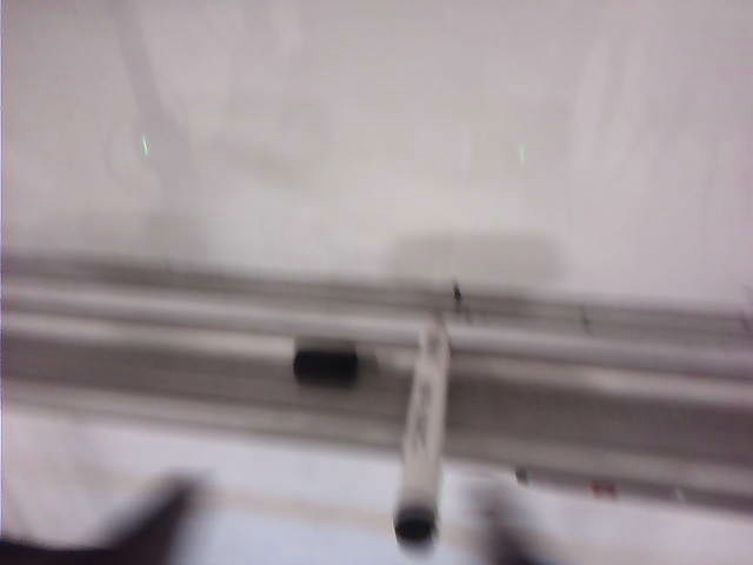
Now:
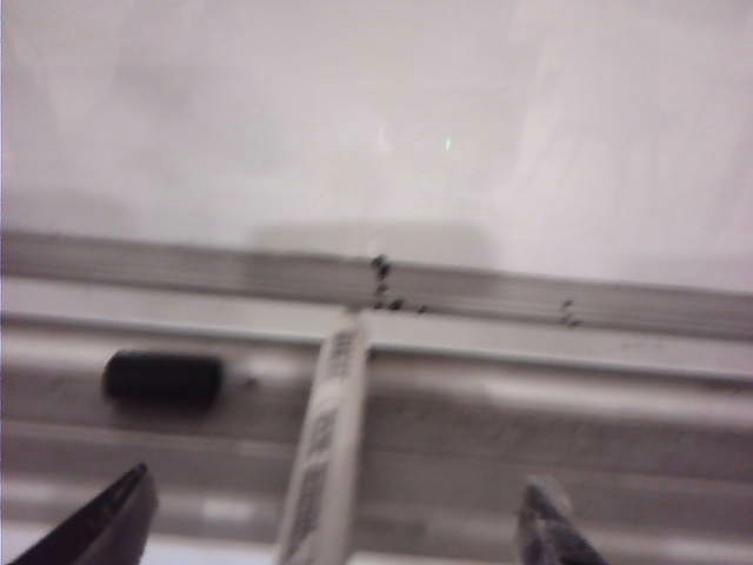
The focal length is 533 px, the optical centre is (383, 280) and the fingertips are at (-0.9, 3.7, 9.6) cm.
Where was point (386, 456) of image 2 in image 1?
[464, 417]
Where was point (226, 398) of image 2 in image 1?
[362, 381]
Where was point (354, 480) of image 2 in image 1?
[445, 425]
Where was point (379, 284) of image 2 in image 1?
[456, 305]
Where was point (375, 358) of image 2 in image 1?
[454, 355]
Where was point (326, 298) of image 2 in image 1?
[422, 313]
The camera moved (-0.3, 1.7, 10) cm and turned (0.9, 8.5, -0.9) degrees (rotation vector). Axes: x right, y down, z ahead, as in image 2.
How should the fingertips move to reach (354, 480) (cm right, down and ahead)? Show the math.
In image 1: (445, 425)
Lens distortion: small
Corrected for the turn = (445, 425) rotated by (-0.9, -8.5, 0.9) degrees = (363, 433)
Shift in y = 433 - 480 = -47 px
Pixels from centre = 433 - 280 = 153 px
Depth = (focal length * move down - pixels from centre * move ahead) / shift = (533 * 1.7 - 153 * 10) / (-47) = (906.1 - 1530) / (-47) = -623.9 / (-47) = 13.3 cm
Right of the camera = (x - centre x) * depth / focal length = (354 - 383) * 13.3 / 533 = -0.7 cm
Down from the camera = (y - centre y) * depth / focal length = (480 - 280) * 13.3 / 533 = 5.0 cm
Offset = (right, down, depth) - fingertips = (-0.7, 5.0, 13.3) - (-0.9, 3.7, 9.6) = (0.2, 1.3, 3.7) cm
Is that point where the fingertips would close? no
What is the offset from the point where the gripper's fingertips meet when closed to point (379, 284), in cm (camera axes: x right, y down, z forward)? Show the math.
In image 1: (456, 305)
Lens distortion: small
Corrected for the turn = (456, 305) rotated by (-0.9, -8.5, 0.9) degrees = (376, 314)
Shift in y = 314 - 284 = 30 px
Pixels from centre = 314 - 280 = 34 px
Depth = (focal length * move down - pixels from centre * move ahead) / shift = (533 * 1.7 - 34 * 10) / 30 = (906.1 - 340) / 30 = 566.1 / 30 = 18.9 cm
Right of the camera = (x - centre x) * depth / focal length = (379 - 383) * 18.9 / 533 = -0.1 cm
Down from the camera = (y - centre y) * depth / focal length = (284 - 280) * 18.9 / 533 = 0.1 cm
Offset = (right, down, depth) - fingertips = (-0.1, 0.1, 18.9) - (-0.9, 3.7, 9.6) = (0.8, -3.6, 9.3) cm
Is that point where the fingertips would close? no
